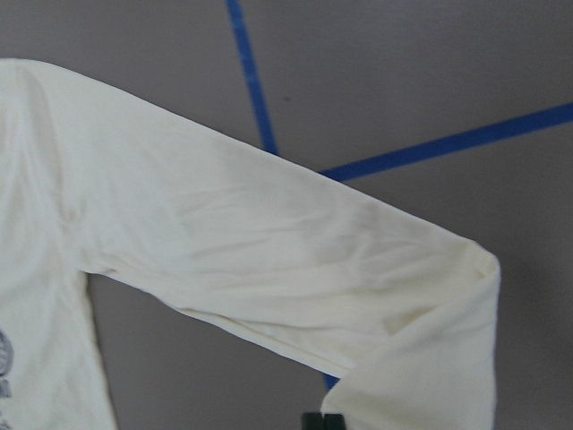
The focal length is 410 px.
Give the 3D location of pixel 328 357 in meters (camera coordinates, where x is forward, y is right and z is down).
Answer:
(0.280, 0.027, 0.098)

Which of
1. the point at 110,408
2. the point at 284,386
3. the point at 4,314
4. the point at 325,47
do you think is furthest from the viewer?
the point at 4,314

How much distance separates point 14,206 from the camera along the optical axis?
361 millimetres

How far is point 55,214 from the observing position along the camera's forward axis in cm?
35.1

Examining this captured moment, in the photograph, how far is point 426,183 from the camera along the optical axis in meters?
0.252

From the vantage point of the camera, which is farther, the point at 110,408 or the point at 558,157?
the point at 110,408

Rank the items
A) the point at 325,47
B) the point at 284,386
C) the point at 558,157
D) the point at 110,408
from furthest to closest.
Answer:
1. the point at 110,408
2. the point at 284,386
3. the point at 325,47
4. the point at 558,157

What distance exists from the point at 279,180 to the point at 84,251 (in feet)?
0.603

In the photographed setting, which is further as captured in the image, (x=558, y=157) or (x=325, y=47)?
(x=325, y=47)

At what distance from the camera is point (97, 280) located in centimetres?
34.6

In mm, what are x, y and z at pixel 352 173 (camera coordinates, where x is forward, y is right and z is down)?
(266, 41, -26)

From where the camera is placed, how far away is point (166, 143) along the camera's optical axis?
308 mm

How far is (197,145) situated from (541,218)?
225 millimetres

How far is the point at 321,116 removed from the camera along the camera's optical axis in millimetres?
269

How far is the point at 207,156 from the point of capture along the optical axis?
0.974 ft

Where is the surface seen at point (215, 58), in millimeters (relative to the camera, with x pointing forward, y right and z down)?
(290, -51, -109)

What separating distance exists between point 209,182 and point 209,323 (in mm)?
107

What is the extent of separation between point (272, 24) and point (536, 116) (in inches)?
6.71

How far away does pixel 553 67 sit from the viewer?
0.224 m

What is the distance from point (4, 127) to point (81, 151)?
0.261 ft

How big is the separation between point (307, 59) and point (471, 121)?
4.26 inches

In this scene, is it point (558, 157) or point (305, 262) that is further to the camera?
point (305, 262)

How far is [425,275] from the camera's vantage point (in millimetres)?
254
